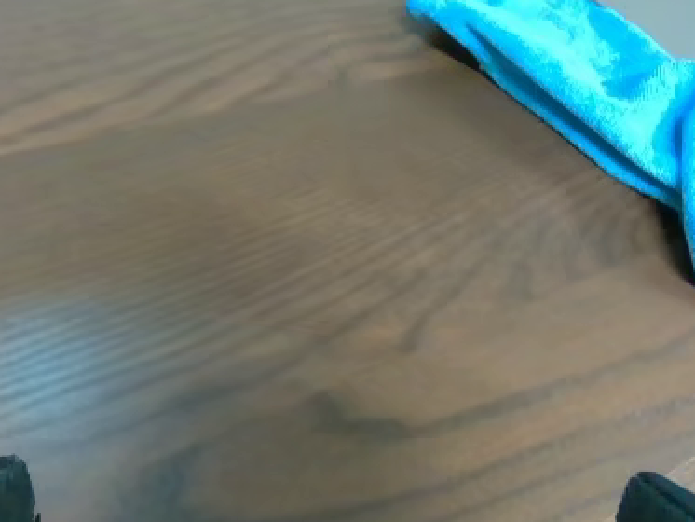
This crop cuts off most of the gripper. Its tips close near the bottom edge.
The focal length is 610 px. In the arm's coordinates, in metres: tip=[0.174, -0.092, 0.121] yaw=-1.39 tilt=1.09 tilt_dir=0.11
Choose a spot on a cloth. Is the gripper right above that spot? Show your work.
Cloth: pixel (632, 103)
Going straight down, the gripper lands: below the picture
Gap right in the picture ≈ 0.208 m
Gap up in the picture ≈ 0.299 m
Picture right, in the arm's axes = (cos(yaw), sin(yaw)) = (cos(-1.39), sin(-1.39)) = (0.180, -0.984)
Picture up, in the arm's axes = (-sin(yaw), cos(yaw)) = (0.984, 0.180)
Move = gap right * picture right + gap up * picture up = 0.208 * (0.180, -0.984) + 0.299 * (0.984, 0.180) = (0.332, -0.151) m
New position = tip + move = (0.174, -0.092) + (0.332, -0.151) = (0.506, -0.243) m
Distance to move = sqrt(0.332^2 + (-0.151)^2) = 0.365 m
Lined up (within 0.02 m)? 0.365 >= 0.02, so no
